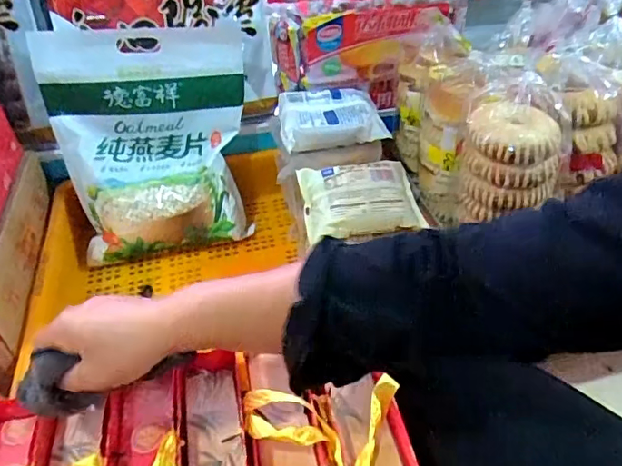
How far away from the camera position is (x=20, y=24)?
2.447ft

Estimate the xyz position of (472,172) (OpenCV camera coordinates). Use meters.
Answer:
(0.198, -0.075, 0.612)

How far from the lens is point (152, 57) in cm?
75.6

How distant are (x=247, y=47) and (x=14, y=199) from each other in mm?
390

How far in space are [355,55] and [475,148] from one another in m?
0.302

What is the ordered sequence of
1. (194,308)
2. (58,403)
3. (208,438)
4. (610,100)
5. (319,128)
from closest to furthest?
(194,308) < (58,403) < (208,438) < (610,100) < (319,128)

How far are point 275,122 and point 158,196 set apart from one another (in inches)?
8.63

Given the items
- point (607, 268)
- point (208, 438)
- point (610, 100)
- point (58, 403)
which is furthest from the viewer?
point (610, 100)

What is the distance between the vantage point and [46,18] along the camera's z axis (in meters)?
0.749

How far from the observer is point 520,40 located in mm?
684

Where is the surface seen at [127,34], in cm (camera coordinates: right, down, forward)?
(-26.3, -28.7, 75.5)

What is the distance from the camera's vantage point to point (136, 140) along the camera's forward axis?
2.643ft

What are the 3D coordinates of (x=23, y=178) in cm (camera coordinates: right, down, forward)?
(-40.3, -7.9, 76.5)

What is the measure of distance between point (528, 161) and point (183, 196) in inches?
19.42

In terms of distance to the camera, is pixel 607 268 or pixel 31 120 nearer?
pixel 607 268

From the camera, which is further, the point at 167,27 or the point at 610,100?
the point at 167,27

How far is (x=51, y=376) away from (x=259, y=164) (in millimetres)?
529

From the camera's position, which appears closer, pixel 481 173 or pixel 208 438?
pixel 208 438

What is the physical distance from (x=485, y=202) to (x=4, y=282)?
0.582 m

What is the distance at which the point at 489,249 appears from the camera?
32.5 centimetres

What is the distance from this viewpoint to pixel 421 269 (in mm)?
353

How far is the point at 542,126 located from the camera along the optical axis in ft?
1.838

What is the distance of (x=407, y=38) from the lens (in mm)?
772
